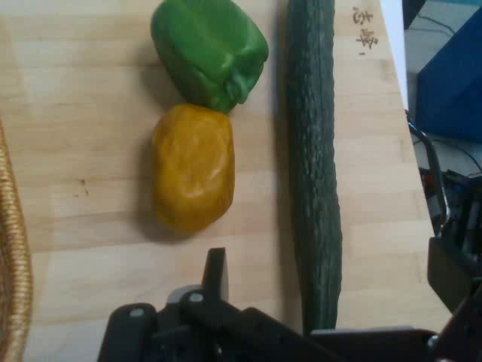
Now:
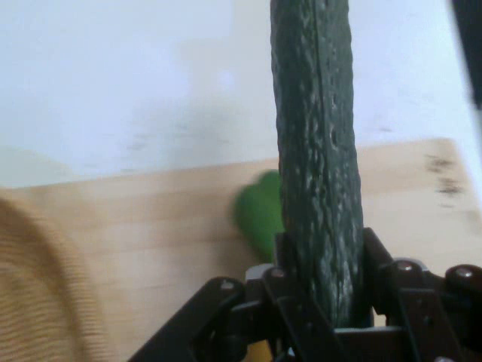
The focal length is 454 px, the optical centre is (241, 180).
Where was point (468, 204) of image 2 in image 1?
[382, 53]
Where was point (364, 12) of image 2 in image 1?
out of view
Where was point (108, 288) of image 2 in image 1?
[16, 101]
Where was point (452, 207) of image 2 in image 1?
[367, 55]
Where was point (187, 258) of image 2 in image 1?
[104, 80]
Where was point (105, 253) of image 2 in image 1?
[13, 67]
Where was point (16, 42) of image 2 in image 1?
out of view
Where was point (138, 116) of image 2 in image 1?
out of view
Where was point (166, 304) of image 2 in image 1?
[79, 121]
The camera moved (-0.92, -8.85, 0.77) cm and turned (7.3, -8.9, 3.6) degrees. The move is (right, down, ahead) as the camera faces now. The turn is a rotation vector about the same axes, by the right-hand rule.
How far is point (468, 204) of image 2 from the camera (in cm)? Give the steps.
Same point in image 1: (382, 53)
Lens distortion: small
With the camera's turn undone = (382, 53) rotated by (-7.3, 8.9, -3.6) degrees = (451, 97)
Shift in y = 97 - 204 = -107 px
Pixels from centre = 97 - 180 = -83 px
Depth = (focal length * move down - pixels from centre * move ahead) / shift = (454 * (-8.85) - (-83) * 0.77) / (-107) = (-4017.9 - (-63.91)) / (-107) = -3953.99 / (-107) = 37.0 cm
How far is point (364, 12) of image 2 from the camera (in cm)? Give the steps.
Same point in image 1: out of view, so can't triangulate
Depth ≈ 46.8 cm
